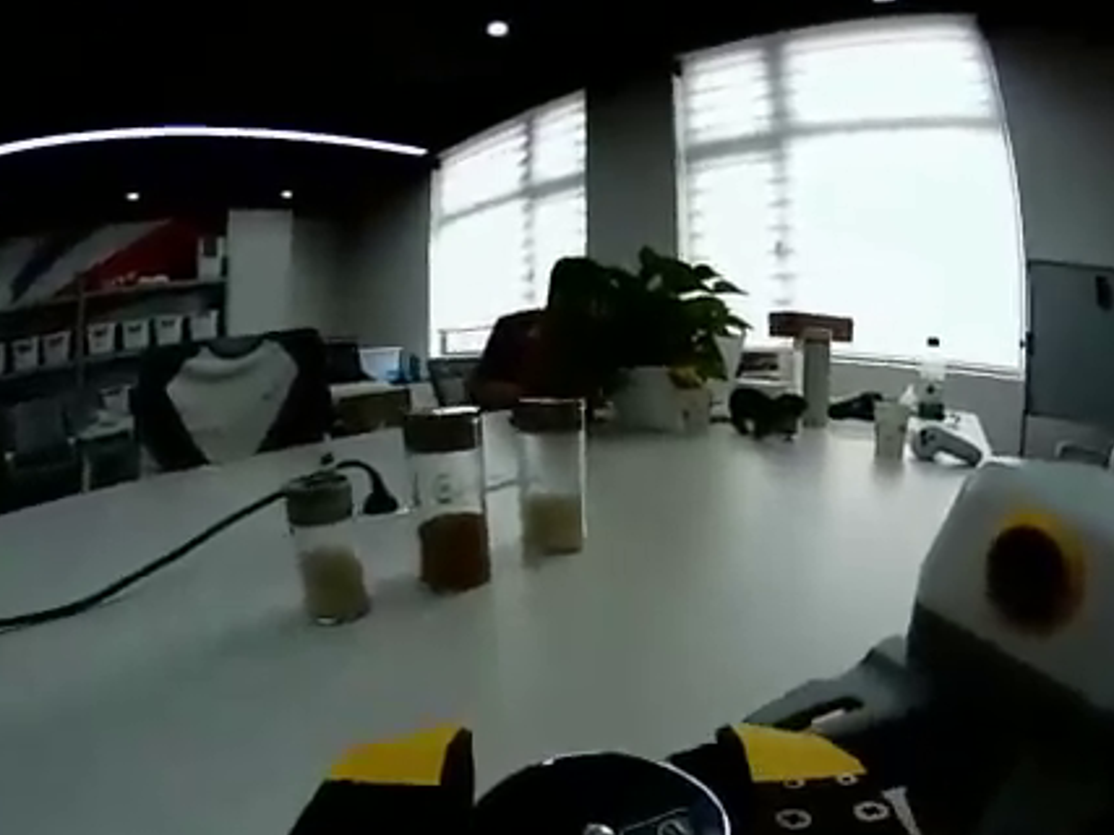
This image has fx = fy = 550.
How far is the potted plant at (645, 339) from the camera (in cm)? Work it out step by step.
Physical size ≈ 33.9 cm
Endpoints: (554, 339), (721, 339)
Size in pixels = 721 − 554 = 167 px
Depth = focal length × physical size ÷ size in pixels = 550 × 33.9 ÷ 167 = 111.6 cm
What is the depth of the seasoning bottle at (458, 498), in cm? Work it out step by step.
Physical size ≈ 4.7 cm
Endpoints: (416, 503), (484, 496)
Size in pixels = √((484 − 416)² + (503 − 496)²) = 68 px
Depth = focal length × physical size ÷ size in pixels = 550 × 4.7 ÷ 68 = 38.0 cm
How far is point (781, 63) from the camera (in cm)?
207.9
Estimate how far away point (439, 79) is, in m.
2.87
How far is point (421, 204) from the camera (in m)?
4.05
